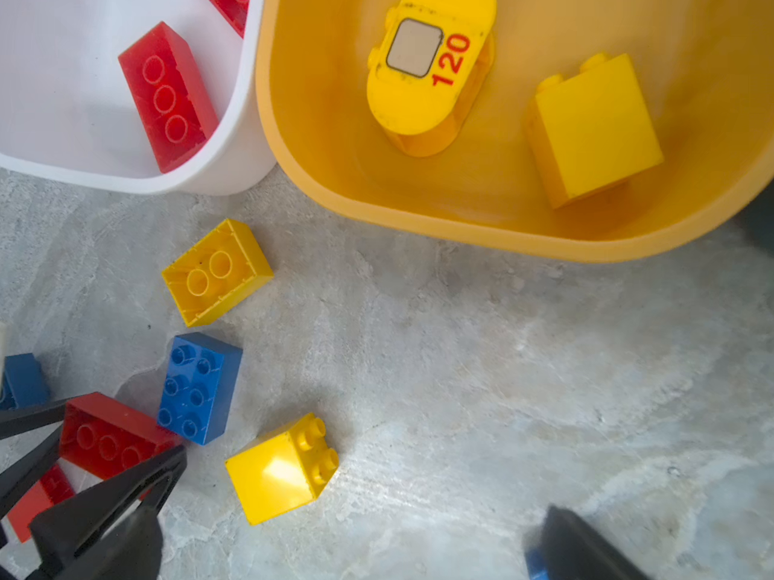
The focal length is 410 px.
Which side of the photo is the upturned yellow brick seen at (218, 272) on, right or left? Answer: Left
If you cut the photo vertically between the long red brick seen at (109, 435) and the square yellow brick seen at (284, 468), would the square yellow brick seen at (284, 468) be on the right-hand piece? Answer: Yes
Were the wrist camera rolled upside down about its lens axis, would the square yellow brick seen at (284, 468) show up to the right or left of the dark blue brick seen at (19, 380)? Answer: Left
